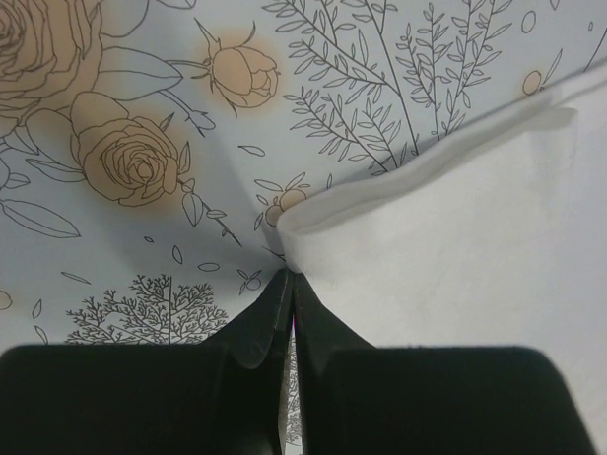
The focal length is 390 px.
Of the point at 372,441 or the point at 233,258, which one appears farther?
the point at 233,258

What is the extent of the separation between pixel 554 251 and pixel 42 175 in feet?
0.747

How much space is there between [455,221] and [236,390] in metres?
0.139

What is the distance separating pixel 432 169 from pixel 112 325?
12.8 cm

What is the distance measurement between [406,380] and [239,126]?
0.096 metres

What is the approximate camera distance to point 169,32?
0.094 meters

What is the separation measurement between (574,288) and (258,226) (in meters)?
0.207

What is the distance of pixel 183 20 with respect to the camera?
0.308 feet

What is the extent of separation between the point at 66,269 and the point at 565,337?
299mm

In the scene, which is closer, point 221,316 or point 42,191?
point 42,191

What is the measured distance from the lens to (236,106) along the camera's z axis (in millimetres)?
109

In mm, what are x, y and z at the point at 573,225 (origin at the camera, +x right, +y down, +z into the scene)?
(137, -1, 197)

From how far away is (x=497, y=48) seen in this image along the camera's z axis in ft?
0.425

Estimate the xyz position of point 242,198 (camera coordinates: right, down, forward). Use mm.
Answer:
(-20, -9, 126)

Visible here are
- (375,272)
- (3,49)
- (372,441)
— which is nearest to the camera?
(372,441)

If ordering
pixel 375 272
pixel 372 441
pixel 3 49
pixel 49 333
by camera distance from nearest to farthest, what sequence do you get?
1. pixel 372 441
2. pixel 3 49
3. pixel 49 333
4. pixel 375 272

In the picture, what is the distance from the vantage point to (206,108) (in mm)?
107

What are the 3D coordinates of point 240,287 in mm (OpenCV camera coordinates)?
(-24, 23, 146)

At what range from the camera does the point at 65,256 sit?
0.115 meters

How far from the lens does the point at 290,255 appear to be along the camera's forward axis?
142 mm

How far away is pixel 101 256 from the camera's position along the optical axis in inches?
4.69

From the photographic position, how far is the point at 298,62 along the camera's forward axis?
0.109 metres

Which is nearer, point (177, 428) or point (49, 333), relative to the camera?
point (177, 428)
